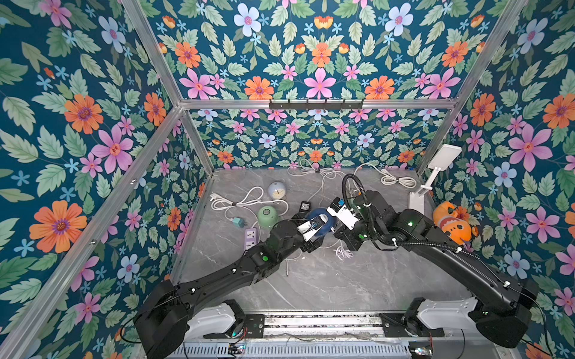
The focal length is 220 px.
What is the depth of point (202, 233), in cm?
98.5
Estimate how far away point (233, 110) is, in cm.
98.6
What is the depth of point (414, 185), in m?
1.118
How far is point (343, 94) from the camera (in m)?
0.936
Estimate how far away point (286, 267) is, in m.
0.881
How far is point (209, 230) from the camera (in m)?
0.999
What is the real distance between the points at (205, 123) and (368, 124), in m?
0.773
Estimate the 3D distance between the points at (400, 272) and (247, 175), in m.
0.877
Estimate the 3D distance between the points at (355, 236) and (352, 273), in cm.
34.2
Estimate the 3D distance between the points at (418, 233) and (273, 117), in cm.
80.1
